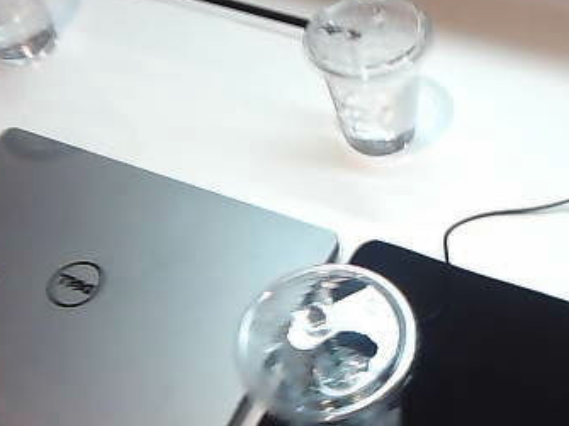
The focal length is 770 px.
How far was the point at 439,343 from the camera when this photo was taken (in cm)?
52.3

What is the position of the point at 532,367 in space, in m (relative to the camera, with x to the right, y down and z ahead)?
(0.166, 0.103, 0.497)

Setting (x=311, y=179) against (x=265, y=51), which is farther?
(x=265, y=51)

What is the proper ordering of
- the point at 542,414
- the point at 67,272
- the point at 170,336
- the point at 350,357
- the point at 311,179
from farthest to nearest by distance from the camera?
1. the point at 311,179
2. the point at 67,272
3. the point at 170,336
4. the point at 542,414
5. the point at 350,357

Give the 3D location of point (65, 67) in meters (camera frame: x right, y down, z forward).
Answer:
(-0.207, -0.139, 0.799)

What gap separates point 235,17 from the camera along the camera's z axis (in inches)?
31.70

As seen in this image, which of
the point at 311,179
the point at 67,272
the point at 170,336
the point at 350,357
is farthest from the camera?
the point at 311,179

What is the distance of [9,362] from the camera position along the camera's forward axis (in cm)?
56.5

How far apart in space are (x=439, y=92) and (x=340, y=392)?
14.93 inches

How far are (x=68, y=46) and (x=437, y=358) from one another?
0.51 meters

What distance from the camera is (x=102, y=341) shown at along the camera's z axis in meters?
0.56

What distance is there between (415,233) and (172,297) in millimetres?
188

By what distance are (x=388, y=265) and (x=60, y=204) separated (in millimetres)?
269

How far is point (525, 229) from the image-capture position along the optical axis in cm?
57.3

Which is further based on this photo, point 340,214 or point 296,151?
point 296,151

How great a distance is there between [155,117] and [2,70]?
0.18 metres

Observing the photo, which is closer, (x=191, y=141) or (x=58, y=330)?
(x=58, y=330)

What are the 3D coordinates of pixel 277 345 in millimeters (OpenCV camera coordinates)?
(-4, 70, 406)

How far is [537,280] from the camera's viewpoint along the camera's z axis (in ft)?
1.78

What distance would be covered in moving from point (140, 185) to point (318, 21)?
194mm

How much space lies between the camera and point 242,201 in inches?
25.41

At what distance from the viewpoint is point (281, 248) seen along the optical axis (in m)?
0.58

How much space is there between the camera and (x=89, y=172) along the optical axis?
0.67 m
